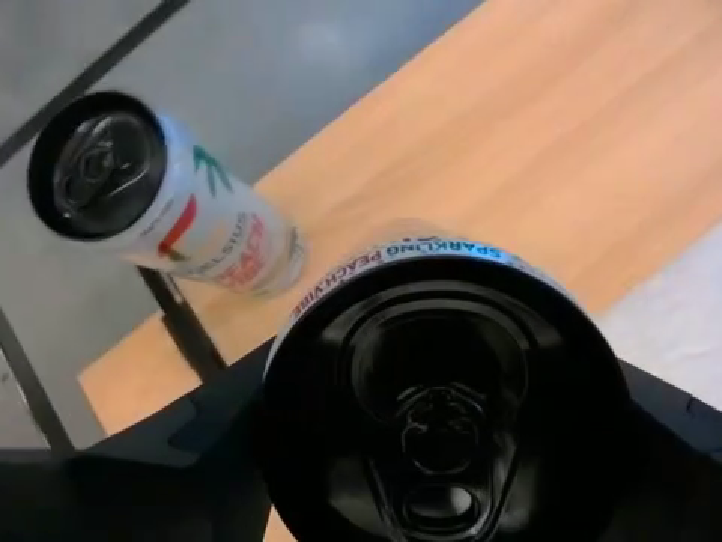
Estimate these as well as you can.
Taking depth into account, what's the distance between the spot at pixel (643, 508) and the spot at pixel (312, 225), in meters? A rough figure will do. About 0.28 meters, straight-line.
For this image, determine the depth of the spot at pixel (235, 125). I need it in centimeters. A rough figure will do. Around 132 centimeters.
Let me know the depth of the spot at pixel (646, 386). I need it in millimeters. About 78 millimeters from the camera.
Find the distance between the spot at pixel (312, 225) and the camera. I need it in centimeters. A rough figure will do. I'd estimate 33 centimeters.
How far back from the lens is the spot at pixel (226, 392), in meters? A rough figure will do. That's 0.08 meters.
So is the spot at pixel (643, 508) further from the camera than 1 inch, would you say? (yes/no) Yes.
